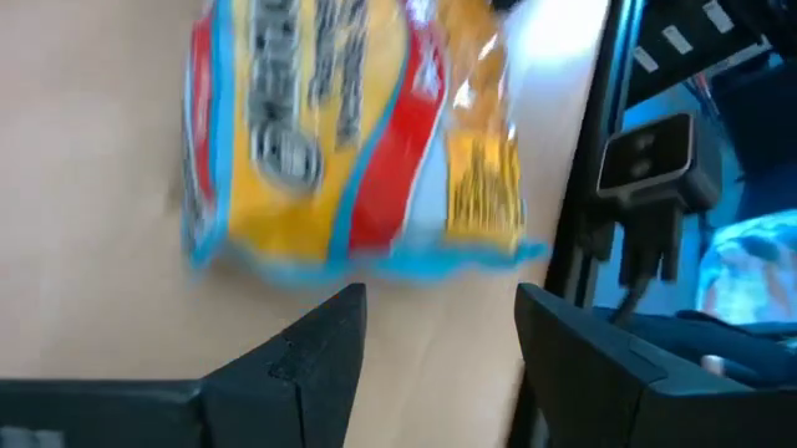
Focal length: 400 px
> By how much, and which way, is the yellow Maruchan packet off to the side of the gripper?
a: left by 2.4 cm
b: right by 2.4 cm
a
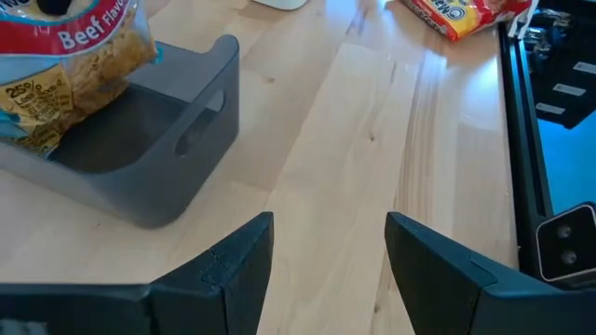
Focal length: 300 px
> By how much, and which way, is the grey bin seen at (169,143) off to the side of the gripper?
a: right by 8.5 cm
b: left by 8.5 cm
b
